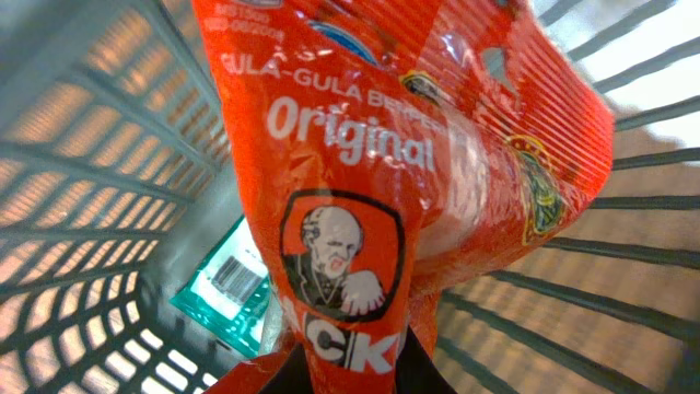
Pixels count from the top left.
Query: The spot at pixel (120, 209) vs the spot at pixel (141, 366): is the first one farther from the camera? Answer in JSON.
Result: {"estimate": false}
Query: What's the camera's distance to the spot at pixel (123, 363), in centimetres? Answer in JSON.
Result: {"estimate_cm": 25.1}
Query: What's the length of the vector from the spot at pixel (120, 209) to the spot at pixel (681, 172), in centimetres? Answer in JSON.
Result: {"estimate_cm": 34.0}
Query: Of the spot at pixel (681, 172) and the spot at pixel (147, 215), which sits deeper in the scene? Answer in JSON.
Result: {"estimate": "spot at pixel (147, 215)"}
